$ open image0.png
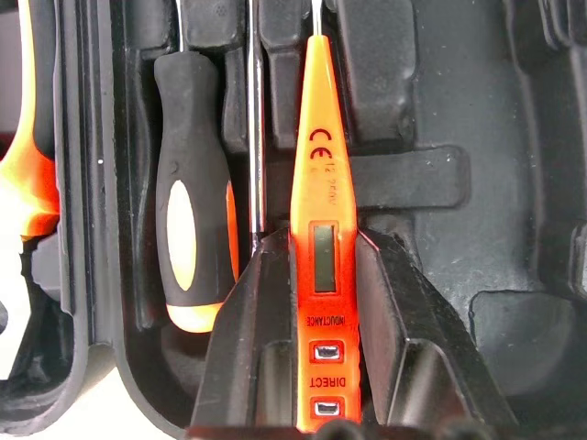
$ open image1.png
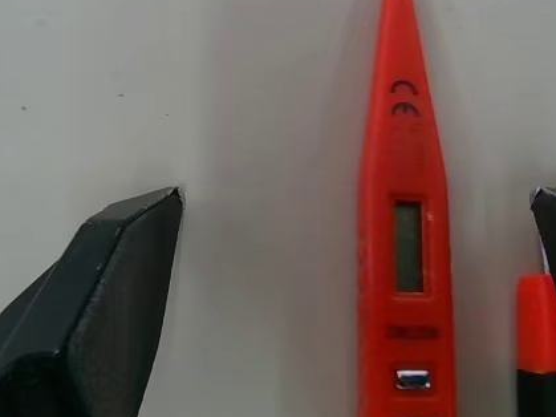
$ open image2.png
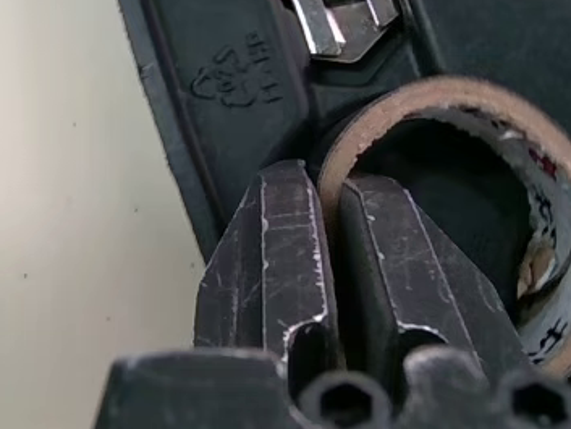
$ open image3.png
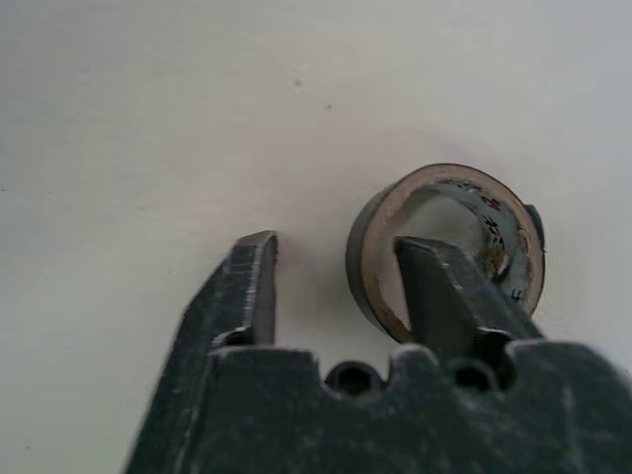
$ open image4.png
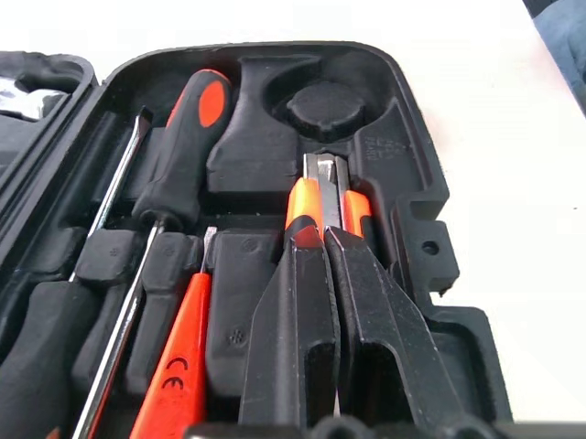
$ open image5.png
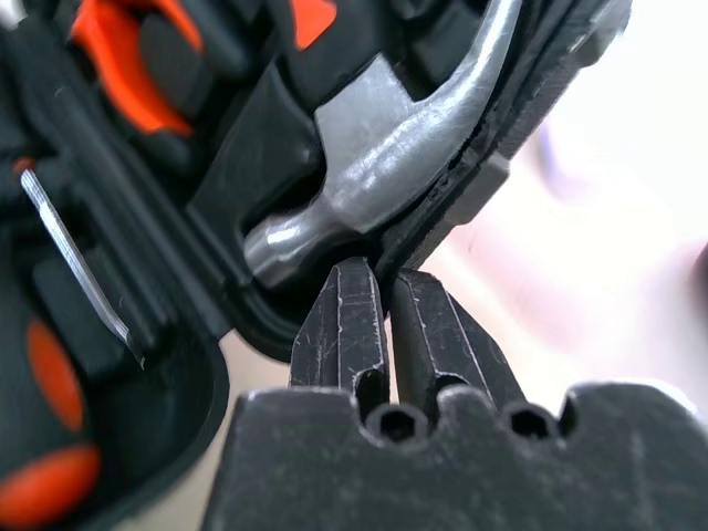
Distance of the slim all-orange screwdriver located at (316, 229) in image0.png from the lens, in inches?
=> 3.6 inches.
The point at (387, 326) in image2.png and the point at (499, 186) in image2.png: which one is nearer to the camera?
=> The point at (387, 326) in image2.png.
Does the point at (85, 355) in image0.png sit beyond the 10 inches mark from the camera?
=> No.
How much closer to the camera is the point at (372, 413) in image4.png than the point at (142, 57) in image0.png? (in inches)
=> 2.0 inches.
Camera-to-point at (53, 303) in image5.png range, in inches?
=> 5.2 inches.
